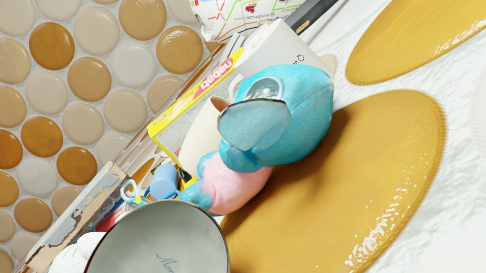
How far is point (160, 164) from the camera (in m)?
0.996
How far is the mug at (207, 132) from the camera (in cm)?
64.0
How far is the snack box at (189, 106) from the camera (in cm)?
70.7
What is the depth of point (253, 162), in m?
0.399
